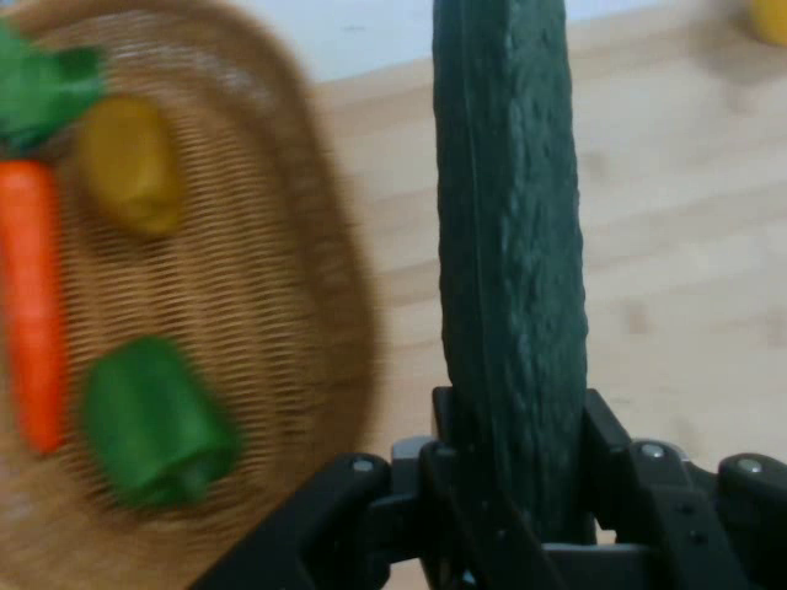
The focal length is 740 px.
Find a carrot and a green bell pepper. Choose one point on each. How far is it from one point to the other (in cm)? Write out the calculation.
Carrot: pixel (28, 189), depth: about 44.0 cm
Green bell pepper: pixel (162, 439), depth: about 37.4 cm
Gap in the image plane: about 16.6 cm
Depth gap = 44.0 - 37.4 = 6.6 cm
Distance = sqrt(gap in the image plane^2 + depth gap^2) = sqrt(16.6^2 + 6.6^2) = 17.9 cm
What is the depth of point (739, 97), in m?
0.45
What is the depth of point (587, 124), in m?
0.45
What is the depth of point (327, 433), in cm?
40.9
